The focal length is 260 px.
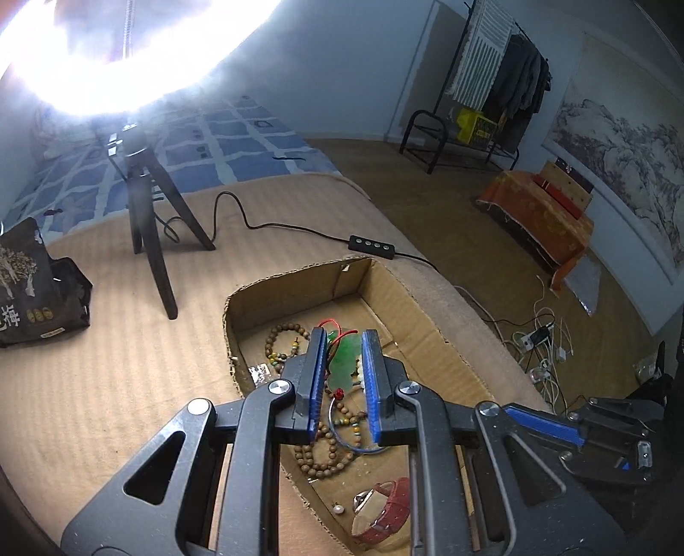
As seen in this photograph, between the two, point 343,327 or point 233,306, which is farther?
point 343,327

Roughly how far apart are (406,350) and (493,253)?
1.107 m

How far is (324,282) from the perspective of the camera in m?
0.276

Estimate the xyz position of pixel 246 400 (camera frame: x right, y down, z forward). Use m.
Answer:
(-0.030, 0.041, 0.071)

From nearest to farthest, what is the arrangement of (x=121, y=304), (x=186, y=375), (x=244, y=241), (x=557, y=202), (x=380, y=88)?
(x=186, y=375), (x=121, y=304), (x=244, y=241), (x=557, y=202), (x=380, y=88)

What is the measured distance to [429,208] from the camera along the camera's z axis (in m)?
1.282

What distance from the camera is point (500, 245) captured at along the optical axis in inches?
47.79

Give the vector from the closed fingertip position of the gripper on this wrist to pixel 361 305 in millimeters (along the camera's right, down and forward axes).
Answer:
(22, 7, 179)

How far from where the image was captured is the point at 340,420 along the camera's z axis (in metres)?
0.210

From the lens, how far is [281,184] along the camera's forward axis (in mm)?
476

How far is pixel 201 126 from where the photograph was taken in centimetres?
67.2

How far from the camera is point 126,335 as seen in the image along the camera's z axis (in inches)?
8.29

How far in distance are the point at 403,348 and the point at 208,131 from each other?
79.7 centimetres

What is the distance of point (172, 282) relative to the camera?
0.905 feet

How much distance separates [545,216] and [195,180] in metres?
1.557

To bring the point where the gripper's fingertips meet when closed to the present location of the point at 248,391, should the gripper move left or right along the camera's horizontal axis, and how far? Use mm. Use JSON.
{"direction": "left", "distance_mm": 72}

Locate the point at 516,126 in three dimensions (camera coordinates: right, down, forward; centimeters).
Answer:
(150.2, -124.3, 166.4)

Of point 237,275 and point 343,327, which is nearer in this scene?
point 343,327

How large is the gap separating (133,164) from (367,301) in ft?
0.969

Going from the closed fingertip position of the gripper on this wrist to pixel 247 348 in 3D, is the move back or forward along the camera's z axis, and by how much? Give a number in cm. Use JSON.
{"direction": "forward", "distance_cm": 10.7}

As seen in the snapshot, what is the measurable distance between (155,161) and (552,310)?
4.693ft

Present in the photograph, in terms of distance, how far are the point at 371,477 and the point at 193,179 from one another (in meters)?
0.563

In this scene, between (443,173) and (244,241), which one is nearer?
(244,241)

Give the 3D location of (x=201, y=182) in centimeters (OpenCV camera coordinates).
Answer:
(-28.0, -17.2, 44.8)

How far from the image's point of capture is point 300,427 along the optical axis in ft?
0.216

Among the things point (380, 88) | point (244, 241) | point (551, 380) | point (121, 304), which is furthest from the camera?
point (380, 88)

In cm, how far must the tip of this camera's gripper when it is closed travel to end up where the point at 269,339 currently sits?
14.2
